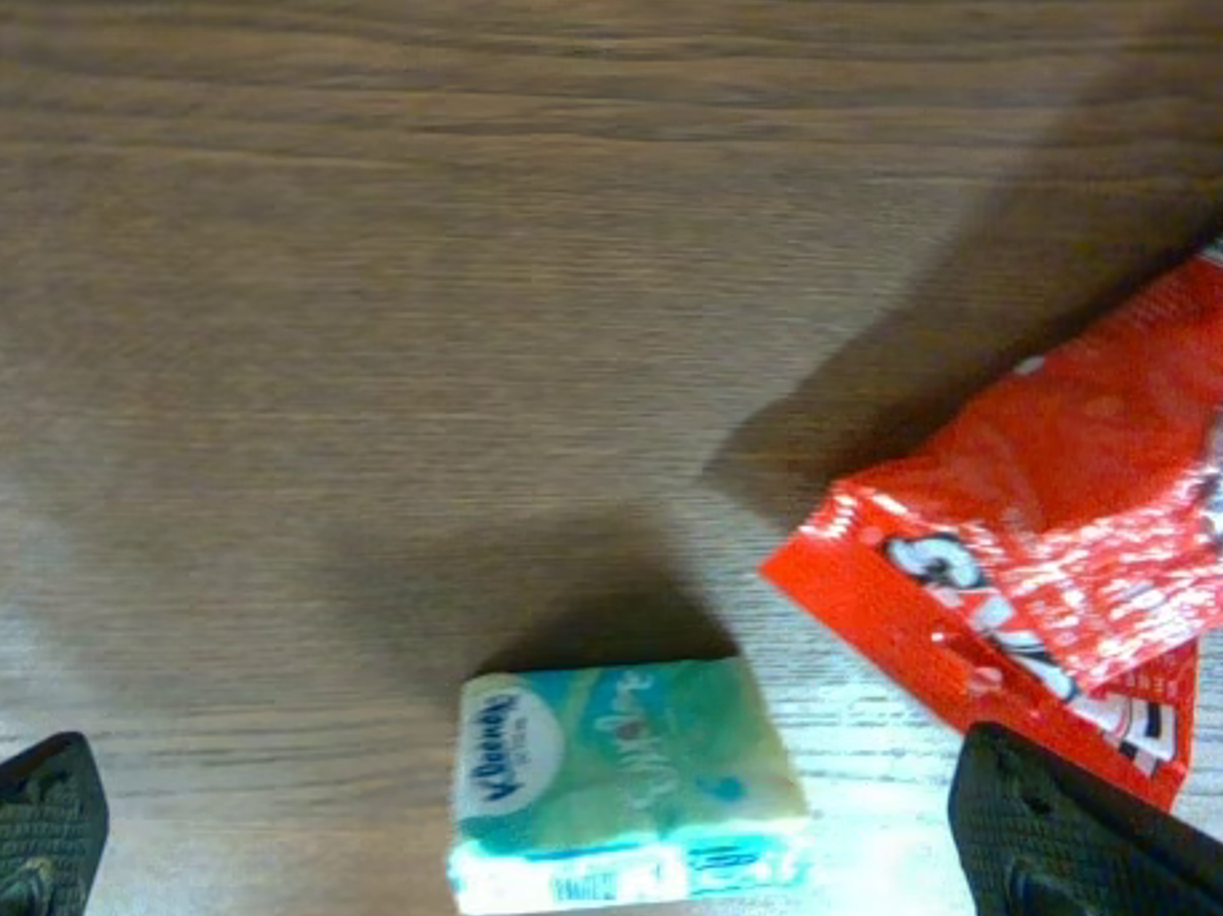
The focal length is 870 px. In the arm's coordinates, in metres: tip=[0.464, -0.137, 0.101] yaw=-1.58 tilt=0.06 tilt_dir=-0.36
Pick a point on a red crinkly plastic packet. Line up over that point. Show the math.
Red crinkly plastic packet: at (1138, 503)
Where the gripper would land: (521, 430)
Offset right in the picture ≈ 0.116 m
Offset up in the picture ≈ 0.000 m
Picture right, in the arm's axes = (cos(yaw), sin(yaw)) = (cos(-1.58), sin(-1.58)) = (-0.009, -1.000)
Picture up, in the arm's axes = (-sin(yaw), cos(yaw)) = (1.000, -0.009)
Move = offset right × picture right + offset up × picture up = 0.116 × (-0.009, -1.000) + 0.000 × (1.000, -0.009) = (-0.001, -0.116) m
Target = tip + move = (0.464, -0.137) + (-0.001, -0.116) = (0.463, -0.253) m
Distance to move = √((-0.001)² + (-0.116)²) = 0.116 m
Lined up before moving (within 0.02 m)? 0.116 ≥ 0.02, so no
